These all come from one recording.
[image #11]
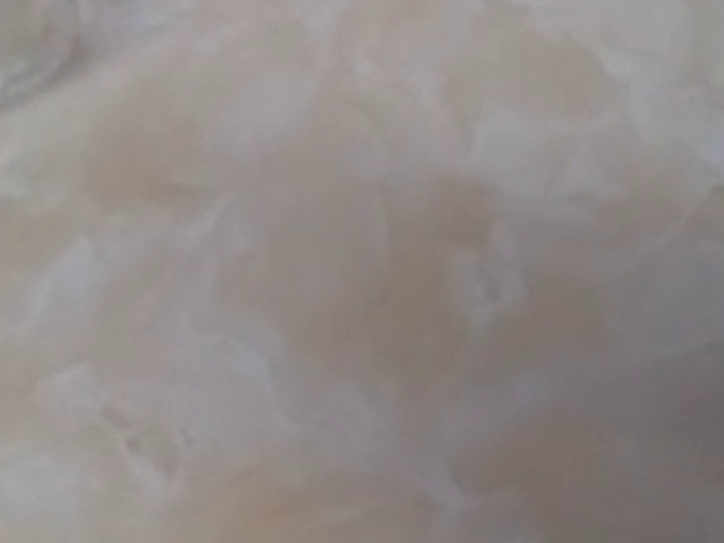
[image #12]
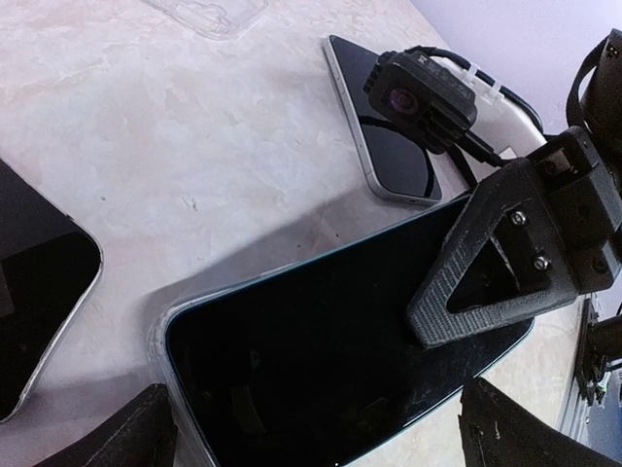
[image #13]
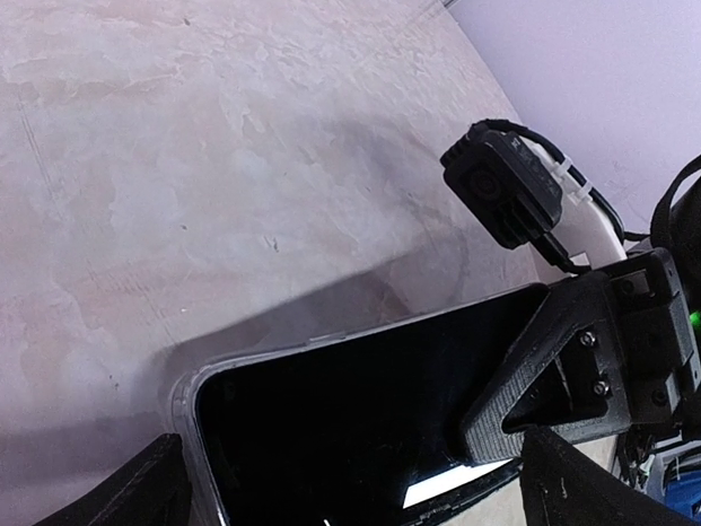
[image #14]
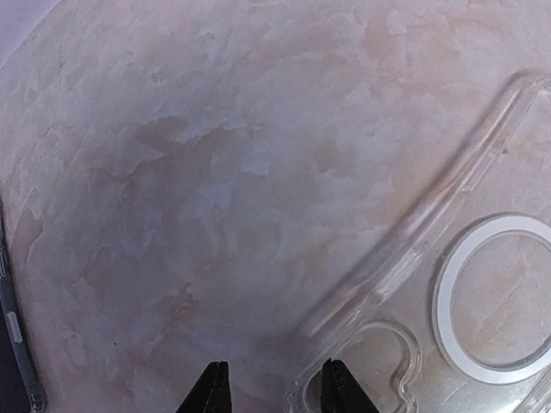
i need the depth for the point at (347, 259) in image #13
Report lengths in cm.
About 17.5 centimeters.
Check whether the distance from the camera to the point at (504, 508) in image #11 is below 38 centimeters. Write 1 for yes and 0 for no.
1
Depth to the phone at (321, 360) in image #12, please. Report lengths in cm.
About 10.4 centimeters.
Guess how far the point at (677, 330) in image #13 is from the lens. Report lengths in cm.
About 11.4 centimeters.
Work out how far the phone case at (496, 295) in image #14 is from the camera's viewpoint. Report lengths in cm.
About 8.7 centimeters.
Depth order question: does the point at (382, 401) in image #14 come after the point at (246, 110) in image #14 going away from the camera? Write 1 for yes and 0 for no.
0
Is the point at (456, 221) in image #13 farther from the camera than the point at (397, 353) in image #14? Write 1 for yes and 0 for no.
1
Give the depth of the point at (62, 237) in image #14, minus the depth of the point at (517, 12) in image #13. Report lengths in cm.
-44.2 centimeters.
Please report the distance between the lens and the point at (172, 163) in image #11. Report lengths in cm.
About 21.7 centimeters.
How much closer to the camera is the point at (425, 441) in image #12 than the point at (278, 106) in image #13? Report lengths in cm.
3.6 centimeters.
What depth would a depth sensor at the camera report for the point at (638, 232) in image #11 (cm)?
About 19.7 centimeters.
